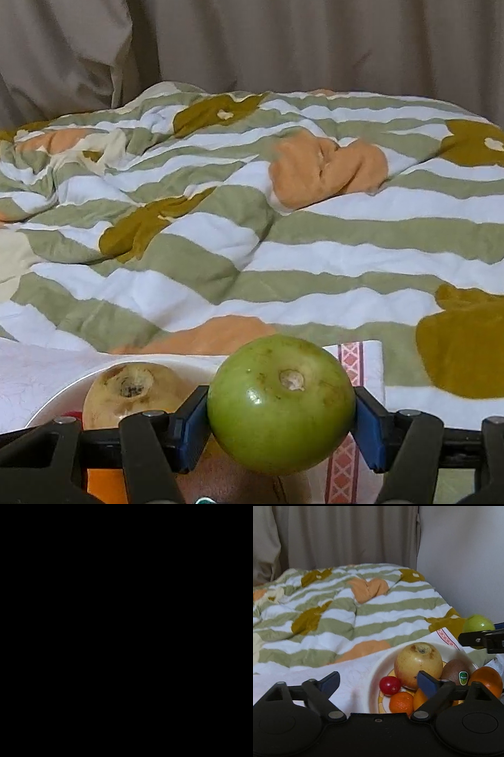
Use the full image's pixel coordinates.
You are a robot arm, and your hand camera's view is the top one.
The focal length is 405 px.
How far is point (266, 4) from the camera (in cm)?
92.1
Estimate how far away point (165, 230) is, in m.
0.593
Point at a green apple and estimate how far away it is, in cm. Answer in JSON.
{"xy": [281, 404], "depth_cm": 10.9}
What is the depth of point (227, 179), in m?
0.671
